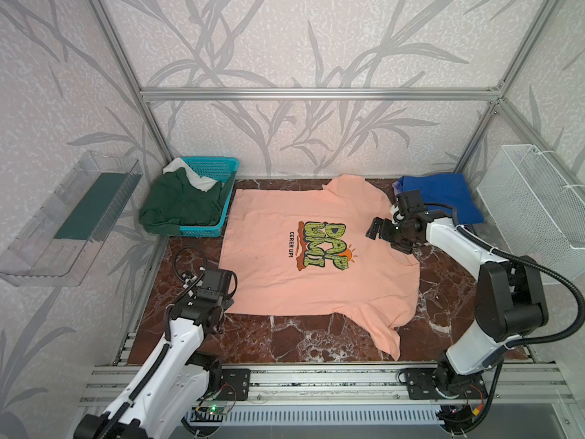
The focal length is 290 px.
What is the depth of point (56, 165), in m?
0.674
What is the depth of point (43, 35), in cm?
63.9
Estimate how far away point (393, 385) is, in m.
0.764
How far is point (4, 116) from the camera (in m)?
0.554
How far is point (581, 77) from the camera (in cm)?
71.8
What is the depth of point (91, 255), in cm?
62.6
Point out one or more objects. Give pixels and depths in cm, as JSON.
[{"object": "white t-shirt", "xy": [204, 183], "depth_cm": 121.0}, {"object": "dark green t-shirt", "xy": [169, 202], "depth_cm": 105.8}]
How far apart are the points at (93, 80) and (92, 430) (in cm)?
81.0
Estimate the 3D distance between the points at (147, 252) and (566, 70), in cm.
139.4
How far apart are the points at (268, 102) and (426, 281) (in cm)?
81.1
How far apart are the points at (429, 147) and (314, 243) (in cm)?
62.1
